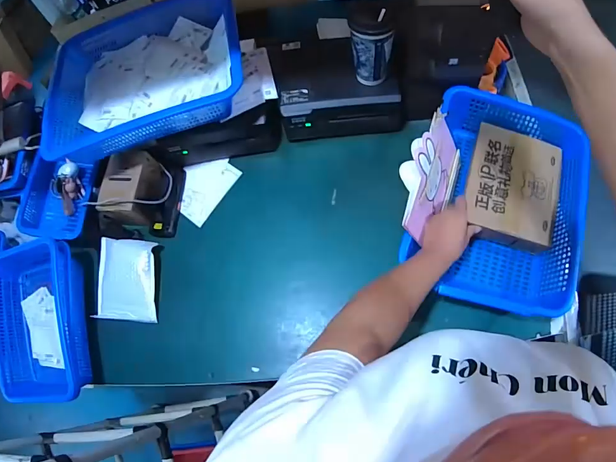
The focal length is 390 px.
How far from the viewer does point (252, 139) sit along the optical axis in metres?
0.808

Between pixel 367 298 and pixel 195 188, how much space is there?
0.516m

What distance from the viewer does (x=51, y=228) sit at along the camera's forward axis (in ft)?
2.537

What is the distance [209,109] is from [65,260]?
440 millimetres

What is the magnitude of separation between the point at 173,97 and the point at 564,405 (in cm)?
78.3

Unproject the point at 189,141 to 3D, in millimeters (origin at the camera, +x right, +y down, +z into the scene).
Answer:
(-262, -194, 815)

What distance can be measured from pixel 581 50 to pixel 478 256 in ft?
1.841

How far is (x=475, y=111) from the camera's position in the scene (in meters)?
0.737

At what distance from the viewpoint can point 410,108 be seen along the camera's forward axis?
0.782 m

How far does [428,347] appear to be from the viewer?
0.310 meters

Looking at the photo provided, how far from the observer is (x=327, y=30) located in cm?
92.4

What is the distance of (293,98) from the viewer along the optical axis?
2.523ft

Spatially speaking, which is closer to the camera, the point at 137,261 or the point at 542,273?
the point at 542,273

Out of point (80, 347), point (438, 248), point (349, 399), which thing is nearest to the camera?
point (349, 399)

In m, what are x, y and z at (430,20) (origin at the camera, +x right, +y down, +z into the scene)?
(0.192, -0.354, 0.563)

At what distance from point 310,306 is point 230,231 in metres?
0.230

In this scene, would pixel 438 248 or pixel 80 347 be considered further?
pixel 80 347

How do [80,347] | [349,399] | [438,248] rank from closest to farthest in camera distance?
[349,399] → [438,248] → [80,347]

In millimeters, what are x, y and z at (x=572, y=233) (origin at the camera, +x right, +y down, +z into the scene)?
(488, 2, 609)

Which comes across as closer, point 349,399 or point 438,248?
point 349,399

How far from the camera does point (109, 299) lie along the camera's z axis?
31.16 inches

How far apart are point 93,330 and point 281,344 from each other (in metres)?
0.447

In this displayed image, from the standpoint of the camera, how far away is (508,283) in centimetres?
69.6
